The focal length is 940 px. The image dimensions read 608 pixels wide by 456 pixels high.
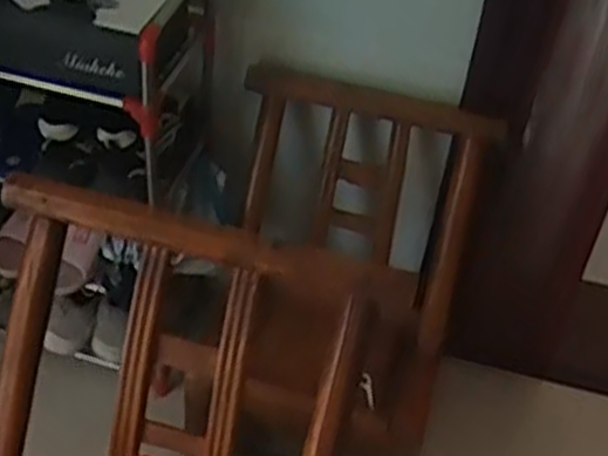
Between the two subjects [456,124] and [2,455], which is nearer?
[2,455]

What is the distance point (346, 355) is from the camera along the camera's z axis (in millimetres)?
932

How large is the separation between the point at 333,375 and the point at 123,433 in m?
0.262

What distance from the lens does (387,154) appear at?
1514 millimetres

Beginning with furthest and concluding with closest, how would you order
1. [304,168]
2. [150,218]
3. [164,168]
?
[304,168] > [164,168] > [150,218]

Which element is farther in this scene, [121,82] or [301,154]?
[301,154]

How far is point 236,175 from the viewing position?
1.584 metres

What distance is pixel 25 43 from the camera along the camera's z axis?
4.203ft

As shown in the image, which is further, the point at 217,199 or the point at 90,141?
the point at 217,199

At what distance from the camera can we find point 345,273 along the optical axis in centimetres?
95.2

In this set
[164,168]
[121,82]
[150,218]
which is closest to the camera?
[150,218]

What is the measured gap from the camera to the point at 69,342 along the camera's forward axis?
5.612 feet

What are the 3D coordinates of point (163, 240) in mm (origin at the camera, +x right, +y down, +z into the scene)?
(-145, 13, 965)

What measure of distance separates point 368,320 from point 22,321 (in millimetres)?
369

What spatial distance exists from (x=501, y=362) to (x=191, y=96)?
2.570ft

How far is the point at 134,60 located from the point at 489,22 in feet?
2.217

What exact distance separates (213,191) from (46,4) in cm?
42.2

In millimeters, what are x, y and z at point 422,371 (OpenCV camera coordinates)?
(202, 244, 1617)

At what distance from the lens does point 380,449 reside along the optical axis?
140.9 cm

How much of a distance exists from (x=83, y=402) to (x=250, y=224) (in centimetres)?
47.5

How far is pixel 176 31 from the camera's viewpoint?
1.380m

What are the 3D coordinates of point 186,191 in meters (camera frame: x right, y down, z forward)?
(-0.185, -0.057, 1.475)

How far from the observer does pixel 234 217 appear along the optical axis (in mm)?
1564
